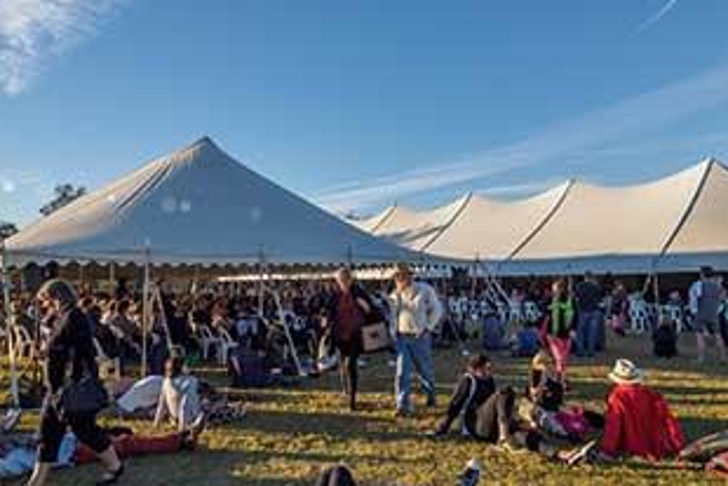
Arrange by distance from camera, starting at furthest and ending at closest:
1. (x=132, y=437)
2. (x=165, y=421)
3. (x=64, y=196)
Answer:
(x=64, y=196)
(x=165, y=421)
(x=132, y=437)

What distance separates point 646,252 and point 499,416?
43.2 ft

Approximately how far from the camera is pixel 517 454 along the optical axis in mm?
5369

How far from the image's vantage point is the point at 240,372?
343 inches

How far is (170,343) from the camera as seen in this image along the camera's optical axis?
31.8 ft

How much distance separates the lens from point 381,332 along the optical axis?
24.4 feet

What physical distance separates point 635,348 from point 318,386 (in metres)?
8.11

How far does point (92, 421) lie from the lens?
4436mm

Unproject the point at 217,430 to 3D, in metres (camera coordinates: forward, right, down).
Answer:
(6.32, -1.62, 2.08)

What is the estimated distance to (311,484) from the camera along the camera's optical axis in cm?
456

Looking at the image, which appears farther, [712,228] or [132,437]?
[712,228]

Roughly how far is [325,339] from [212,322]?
8.44ft

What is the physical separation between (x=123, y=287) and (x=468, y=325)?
11151 millimetres

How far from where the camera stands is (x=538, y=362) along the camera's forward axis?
6.54 metres

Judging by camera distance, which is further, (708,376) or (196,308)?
(196,308)

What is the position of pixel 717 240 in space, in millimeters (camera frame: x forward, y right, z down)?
(16532, 9580, 32)

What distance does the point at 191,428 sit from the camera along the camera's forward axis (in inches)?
221

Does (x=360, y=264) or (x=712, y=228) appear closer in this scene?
(x=360, y=264)

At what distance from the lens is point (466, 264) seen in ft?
51.1

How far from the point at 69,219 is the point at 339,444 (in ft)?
20.8

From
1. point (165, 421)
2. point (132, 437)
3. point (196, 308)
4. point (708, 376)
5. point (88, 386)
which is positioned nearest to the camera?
point (88, 386)

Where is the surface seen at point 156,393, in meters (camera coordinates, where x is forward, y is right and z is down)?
(7.30, -2.63, 1.92)

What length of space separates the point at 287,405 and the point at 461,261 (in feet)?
28.6
